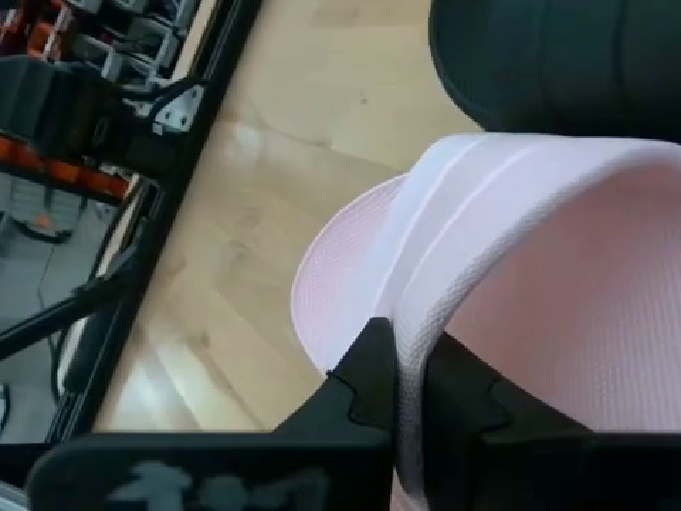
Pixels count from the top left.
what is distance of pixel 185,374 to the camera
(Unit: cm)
roughly 38.8 cm
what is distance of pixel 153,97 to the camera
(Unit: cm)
roughly 48.2 cm
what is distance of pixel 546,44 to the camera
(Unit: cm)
roughly 11.3 cm
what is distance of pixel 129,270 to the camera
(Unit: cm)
roughly 47.7 cm
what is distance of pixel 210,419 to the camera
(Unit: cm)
roughly 34.5 cm
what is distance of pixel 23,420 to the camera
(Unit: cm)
roughly 334.7 cm
